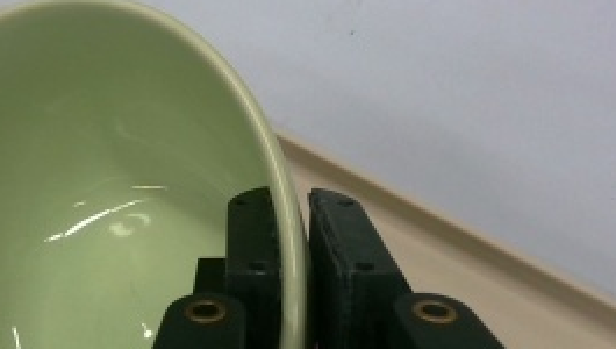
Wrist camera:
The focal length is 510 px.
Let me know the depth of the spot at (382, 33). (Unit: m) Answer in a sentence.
That's 0.243 m.
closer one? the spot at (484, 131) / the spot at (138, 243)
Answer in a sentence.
The spot at (138, 243) is in front.
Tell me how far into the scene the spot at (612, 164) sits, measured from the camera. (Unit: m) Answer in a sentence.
I'd estimate 0.204 m.
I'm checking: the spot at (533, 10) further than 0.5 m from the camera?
Nope.
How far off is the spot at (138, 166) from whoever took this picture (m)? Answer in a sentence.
Its depth is about 0.117 m.
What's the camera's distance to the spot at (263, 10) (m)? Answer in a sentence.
It's about 0.256 m away.
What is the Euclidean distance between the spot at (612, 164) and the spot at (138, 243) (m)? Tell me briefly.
approx 0.177 m
